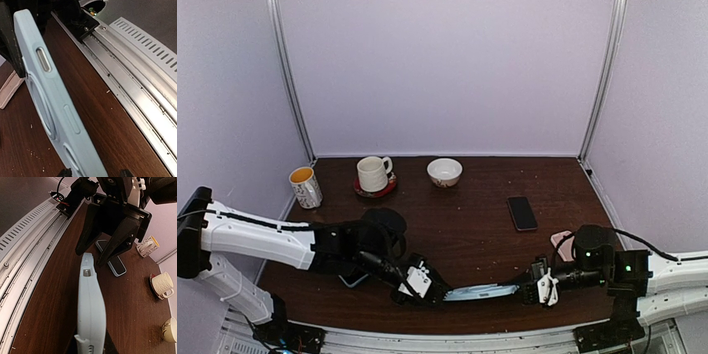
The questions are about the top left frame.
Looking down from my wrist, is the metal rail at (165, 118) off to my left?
No.
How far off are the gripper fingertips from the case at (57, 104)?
5.3 centimetres in a straight line.
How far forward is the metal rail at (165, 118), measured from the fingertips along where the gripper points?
About 11.5 centimetres.
